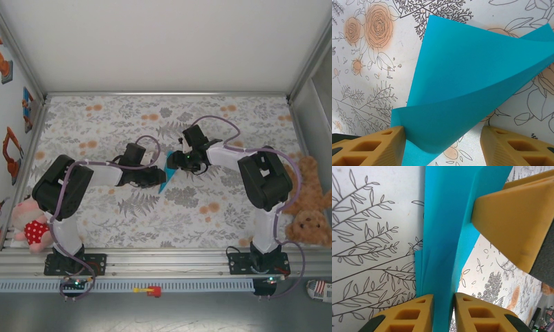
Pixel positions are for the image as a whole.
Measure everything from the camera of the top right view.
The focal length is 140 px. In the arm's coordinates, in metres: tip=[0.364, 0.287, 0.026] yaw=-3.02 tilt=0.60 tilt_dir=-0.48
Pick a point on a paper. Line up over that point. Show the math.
Paper: pixel (471, 86)
Spot straight below the gripper: (444, 132)
Gap right in the picture ≈ 0.016 m
Gap up in the picture ≈ 0.031 m
Picture right, in the arm's axes = (cos(yaw), sin(yaw)) = (cos(-3.02), sin(-3.02)) = (-0.993, -0.121)
Picture up, in the arm's axes = (-sin(yaw), cos(yaw)) = (0.121, -0.993)
Move = gap right · picture right + gap up · picture up = 0.016 · (-0.993, -0.121) + 0.031 · (0.121, -0.993) = (-0.012, -0.033) m
Goal = tip + move = (0.364, 0.287) + (-0.012, -0.033) = (0.352, 0.254) m
Length of the move = √((-0.012)² + (-0.033)²) = 0.035 m
Lined up before moving (within 0.02 m)? 0.035 ≥ 0.02, so no
